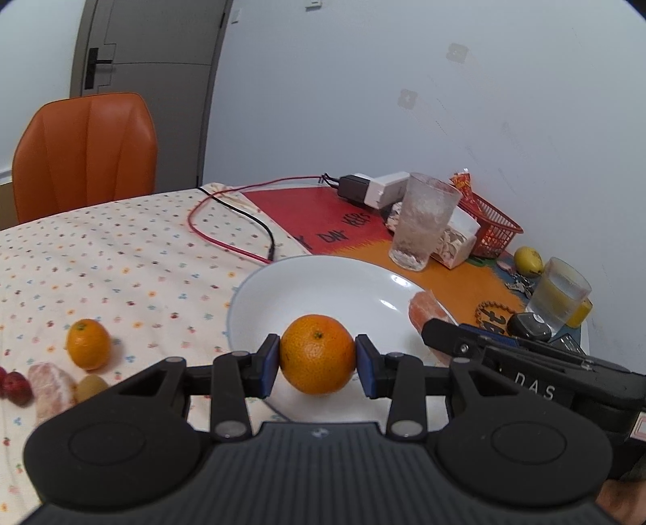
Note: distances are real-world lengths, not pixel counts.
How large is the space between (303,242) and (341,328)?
0.948 feet

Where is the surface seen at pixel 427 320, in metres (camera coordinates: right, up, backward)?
(0.070, -0.033, -0.184)

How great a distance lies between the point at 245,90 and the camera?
1.300 meters

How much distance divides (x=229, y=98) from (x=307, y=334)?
169.1cm

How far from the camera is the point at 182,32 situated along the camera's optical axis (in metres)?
1.191

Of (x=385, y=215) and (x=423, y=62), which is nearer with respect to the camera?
(x=385, y=215)

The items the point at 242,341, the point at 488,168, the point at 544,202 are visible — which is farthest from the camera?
the point at 488,168

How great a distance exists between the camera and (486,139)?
0.604 metres

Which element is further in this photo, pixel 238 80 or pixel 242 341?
pixel 238 80

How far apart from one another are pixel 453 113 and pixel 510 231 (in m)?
0.370

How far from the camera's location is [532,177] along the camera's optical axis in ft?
1.787

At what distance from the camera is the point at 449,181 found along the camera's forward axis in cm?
66.8

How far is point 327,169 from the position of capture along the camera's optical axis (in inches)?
40.46

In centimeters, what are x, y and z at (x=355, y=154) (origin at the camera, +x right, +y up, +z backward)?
(11.8, 37.3, -91.9)

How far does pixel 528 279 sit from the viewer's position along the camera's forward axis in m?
0.502

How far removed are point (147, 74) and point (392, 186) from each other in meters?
1.603

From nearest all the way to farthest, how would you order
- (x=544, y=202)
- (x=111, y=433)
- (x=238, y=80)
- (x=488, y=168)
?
(x=111, y=433)
(x=544, y=202)
(x=488, y=168)
(x=238, y=80)

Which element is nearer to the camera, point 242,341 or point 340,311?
point 242,341

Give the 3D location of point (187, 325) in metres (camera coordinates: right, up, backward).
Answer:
(-0.116, -0.049, -0.245)

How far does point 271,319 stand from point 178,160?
6.031ft

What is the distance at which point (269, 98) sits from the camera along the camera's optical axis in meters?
1.174

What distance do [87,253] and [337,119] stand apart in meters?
0.887

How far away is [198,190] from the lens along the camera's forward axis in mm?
497
